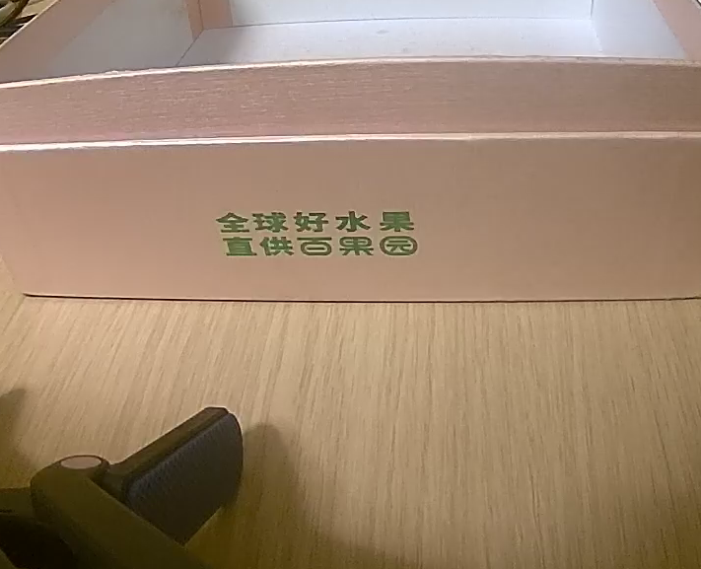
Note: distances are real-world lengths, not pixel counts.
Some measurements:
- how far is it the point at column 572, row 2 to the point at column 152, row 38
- Just about 19.5 centimeters.
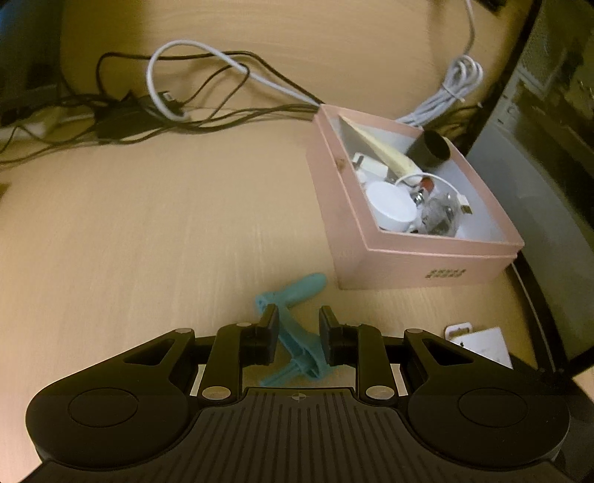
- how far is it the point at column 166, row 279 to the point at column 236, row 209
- Just about 9.5 centimeters.
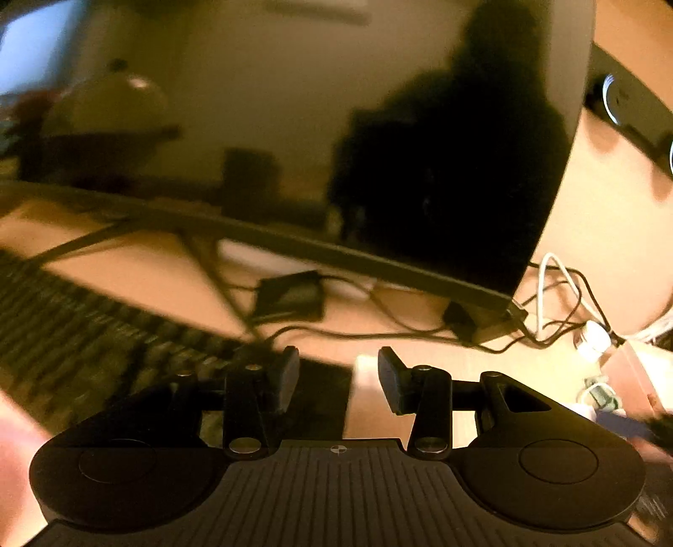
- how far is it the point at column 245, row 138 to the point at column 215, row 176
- Just about 3.9 centimeters.
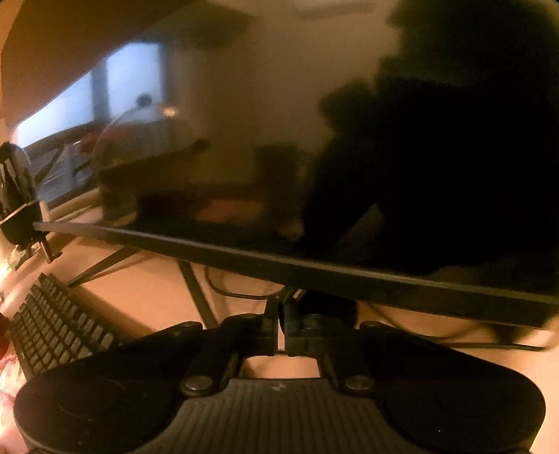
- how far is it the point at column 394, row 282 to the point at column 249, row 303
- Just about 17.7 centimeters.
